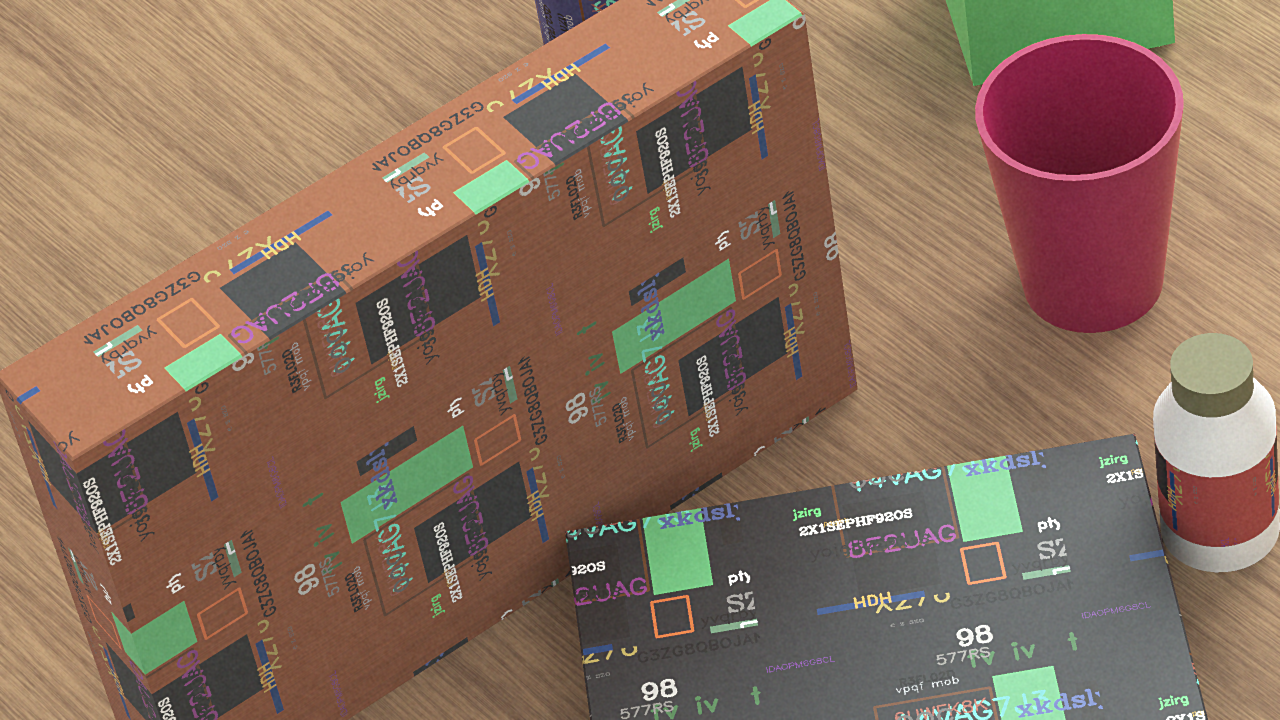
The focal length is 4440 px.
<question>depth of the bottle seen at (1216, 457)</question>
<answer>1.63 m</answer>
<question>Could you check if the cup seen at (1085, 221) is closer to the camera than 4 m? Reply YES or NO.</question>
<answer>YES</answer>
<question>If I'm looking through this camera, how far away is point (492, 341)?</question>
<answer>1.61 m</answer>
